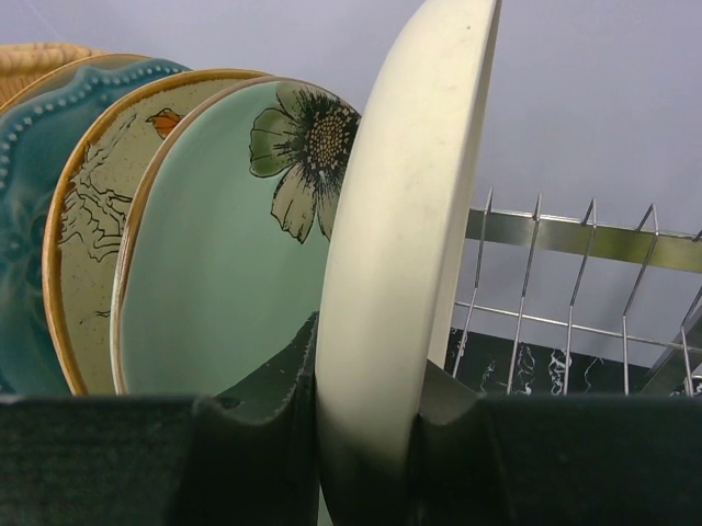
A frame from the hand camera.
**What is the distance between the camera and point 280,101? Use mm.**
Depth: 177mm.

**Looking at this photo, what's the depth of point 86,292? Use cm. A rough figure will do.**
13cm.

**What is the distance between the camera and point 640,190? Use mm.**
Maybe 386mm.

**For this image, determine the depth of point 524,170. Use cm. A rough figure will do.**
It's roughly 41cm from the lens.

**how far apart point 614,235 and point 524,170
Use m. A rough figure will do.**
About 0.17m.

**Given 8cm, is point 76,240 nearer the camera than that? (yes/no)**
No

